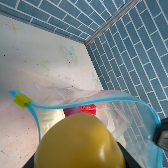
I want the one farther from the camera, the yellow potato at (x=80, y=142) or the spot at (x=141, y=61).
The spot at (x=141, y=61)

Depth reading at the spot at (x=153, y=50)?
55.2 centimetres

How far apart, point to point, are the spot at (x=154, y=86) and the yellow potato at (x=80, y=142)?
65.4 centimetres

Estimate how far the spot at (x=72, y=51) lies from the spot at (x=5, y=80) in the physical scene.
36.0 centimetres

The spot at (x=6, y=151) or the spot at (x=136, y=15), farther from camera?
The spot at (x=136, y=15)

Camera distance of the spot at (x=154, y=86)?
56.9 centimetres

